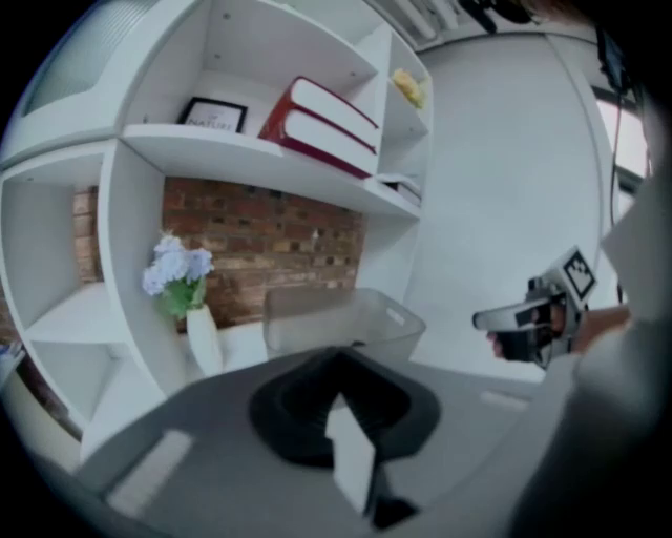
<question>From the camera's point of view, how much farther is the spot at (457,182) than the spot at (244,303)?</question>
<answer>About 0.129 meters further away.</answer>
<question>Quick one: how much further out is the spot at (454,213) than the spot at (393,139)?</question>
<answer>I'd say 0.154 meters.</answer>
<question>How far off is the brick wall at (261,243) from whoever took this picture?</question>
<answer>It's roughly 0.485 meters from the lens.</answer>
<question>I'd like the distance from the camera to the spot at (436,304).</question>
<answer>It's 0.753 meters away.</answer>
